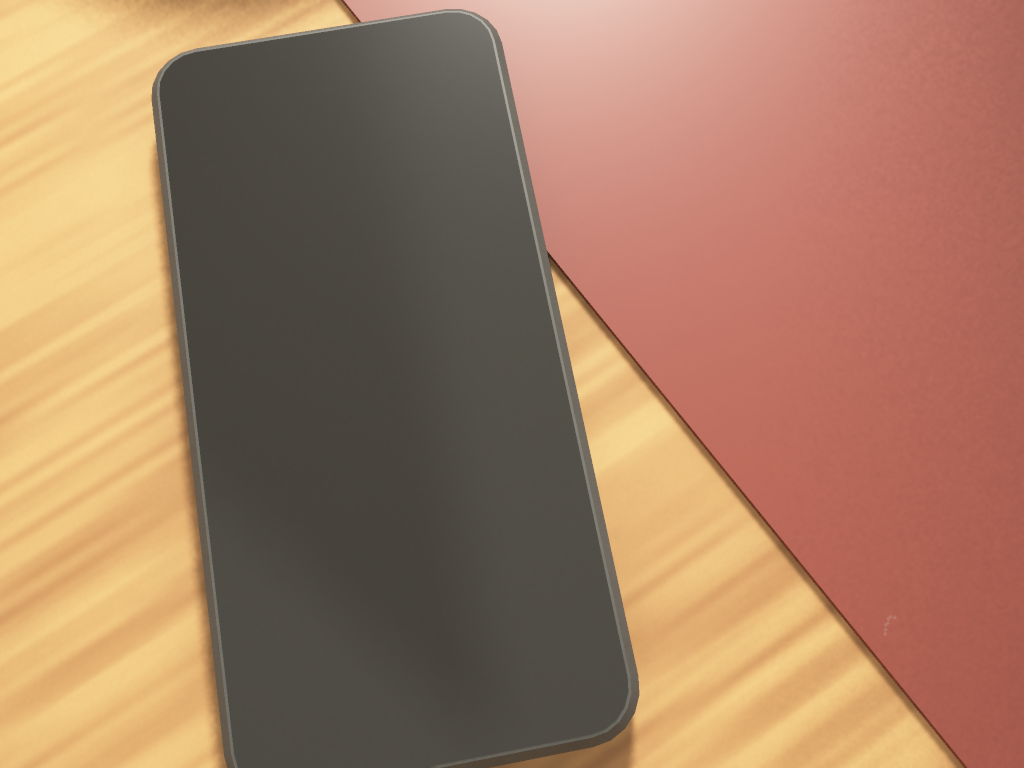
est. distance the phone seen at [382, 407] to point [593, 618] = 5 cm
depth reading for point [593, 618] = 20 cm
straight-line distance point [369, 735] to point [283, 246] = 9 cm
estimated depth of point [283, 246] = 22 cm
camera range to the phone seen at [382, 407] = 21 cm
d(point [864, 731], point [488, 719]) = 7 cm
